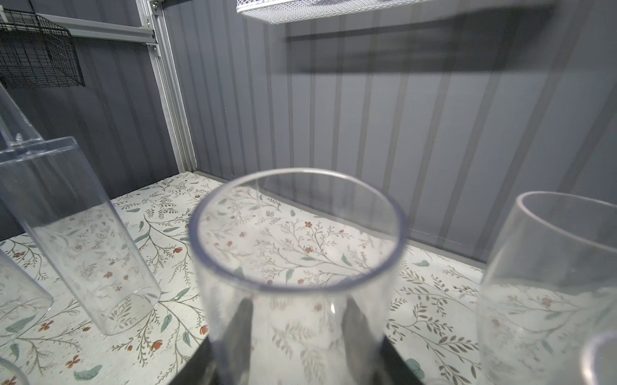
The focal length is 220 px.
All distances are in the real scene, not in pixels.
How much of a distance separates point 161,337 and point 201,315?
0.048 metres

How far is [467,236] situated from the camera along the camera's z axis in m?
0.384

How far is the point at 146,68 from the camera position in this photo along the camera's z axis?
62.1 centimetres

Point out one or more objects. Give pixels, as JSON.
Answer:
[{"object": "white basket", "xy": [333, 10]}, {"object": "upright wine glass", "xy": [300, 254]}, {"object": "tilted inverted glass", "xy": [84, 233]}]

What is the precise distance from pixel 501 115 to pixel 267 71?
0.424 meters

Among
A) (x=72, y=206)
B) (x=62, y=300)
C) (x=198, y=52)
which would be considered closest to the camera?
(x=72, y=206)

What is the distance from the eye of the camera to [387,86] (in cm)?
36.7

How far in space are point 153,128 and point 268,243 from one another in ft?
2.493

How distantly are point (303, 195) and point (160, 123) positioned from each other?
2.540ft

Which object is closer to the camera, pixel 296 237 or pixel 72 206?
pixel 296 237

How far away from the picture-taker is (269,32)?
1.465 ft

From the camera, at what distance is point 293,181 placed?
7.4 centimetres

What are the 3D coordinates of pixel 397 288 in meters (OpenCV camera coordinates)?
(0.148, 0.140, 0.318)

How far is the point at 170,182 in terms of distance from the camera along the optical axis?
0.659m

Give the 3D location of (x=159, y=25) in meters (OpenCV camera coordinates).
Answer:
(-0.382, -0.422, 0.599)

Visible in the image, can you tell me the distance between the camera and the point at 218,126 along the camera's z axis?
64.3 centimetres

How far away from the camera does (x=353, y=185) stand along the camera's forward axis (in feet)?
0.261
